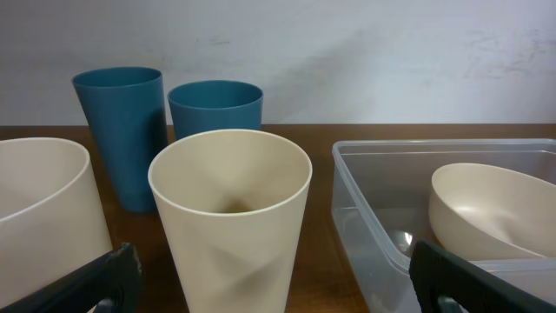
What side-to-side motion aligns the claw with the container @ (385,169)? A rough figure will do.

Roughly 14cm to the right for the container @ (385,169).

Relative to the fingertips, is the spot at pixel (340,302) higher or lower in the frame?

The spot at pixel (340,302) is lower in the frame.

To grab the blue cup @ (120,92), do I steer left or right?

Left, as far as I can tell.

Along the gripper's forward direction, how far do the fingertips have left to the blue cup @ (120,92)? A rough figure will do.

Approx. 21cm.

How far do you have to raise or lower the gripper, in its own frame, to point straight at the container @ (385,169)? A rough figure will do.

The gripper's vertical error to the container @ (385,169), expressed in its own frame, is 10cm down.

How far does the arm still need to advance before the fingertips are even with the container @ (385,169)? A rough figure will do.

Approximately 25cm.

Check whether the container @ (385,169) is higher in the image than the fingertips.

Yes.

